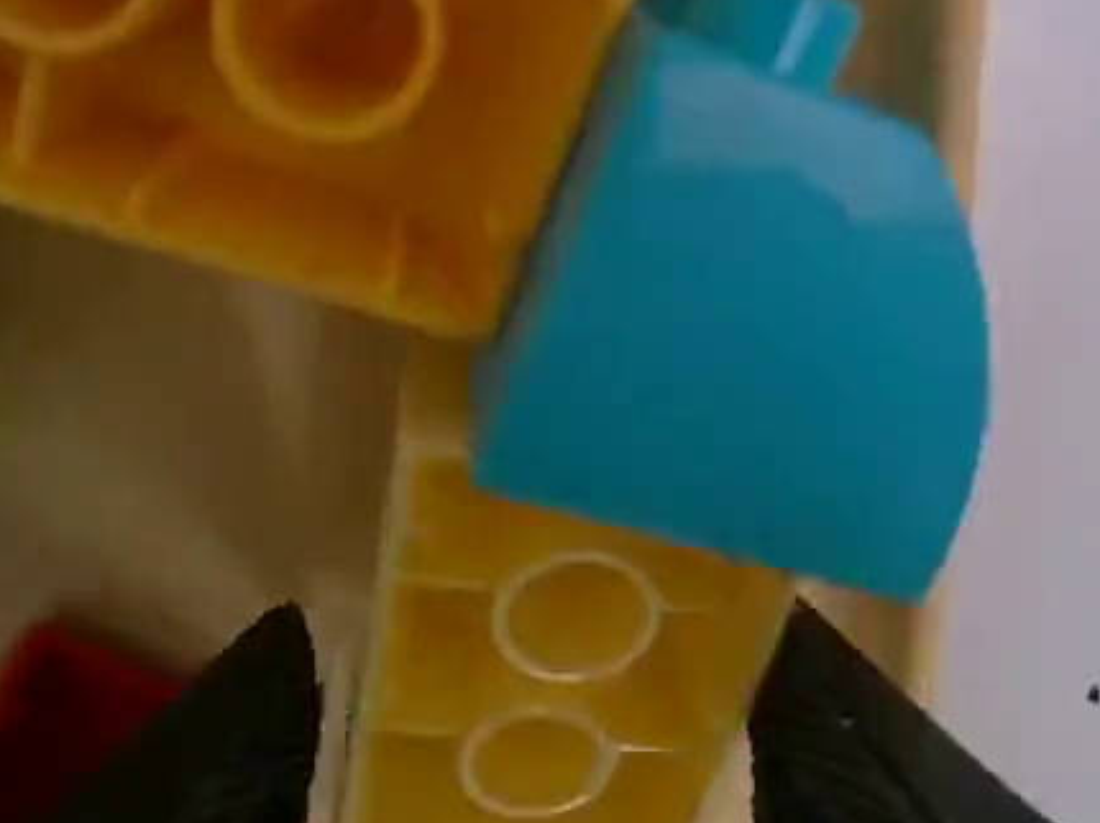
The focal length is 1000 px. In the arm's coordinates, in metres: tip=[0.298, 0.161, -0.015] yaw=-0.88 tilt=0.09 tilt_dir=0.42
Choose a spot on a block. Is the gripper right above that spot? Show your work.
Block: pixel (732, 369)
Where the gripper would land: (536, 652)
Gap right in the picture ≈ 0.012 m
Gap up in the picture ≈ 0.041 m
Picture right, in the arm's axes = (cos(yaw), sin(yaw)) = (cos(-0.88), sin(-0.88)) = (0.637, -0.771)
Picture up, in the arm's axes = (-sin(yaw), cos(yaw)) = (0.771, 0.637)
Move = gap right × picture right + gap up × picture up = 0.012 × (0.637, -0.771) + 0.041 × (0.771, 0.637) = (0.039, 0.017) m
Goal = tip + move = (0.298, 0.161) + (0.039, 0.017) = (0.337, 0.178) m
Length of the move = √(0.039² + 0.017²) = 0.043 m
Lined up (within 0.02 m)? 0.043 ≥ 0.02, so no
